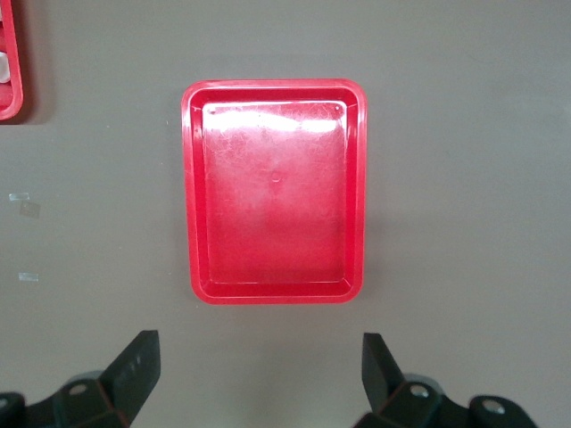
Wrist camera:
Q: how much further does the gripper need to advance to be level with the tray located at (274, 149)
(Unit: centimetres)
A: 38.3
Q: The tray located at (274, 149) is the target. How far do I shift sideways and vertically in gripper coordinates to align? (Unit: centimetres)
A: left by 0.6 / up by 11.8
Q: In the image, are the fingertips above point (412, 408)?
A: yes
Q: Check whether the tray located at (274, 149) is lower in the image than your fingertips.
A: no
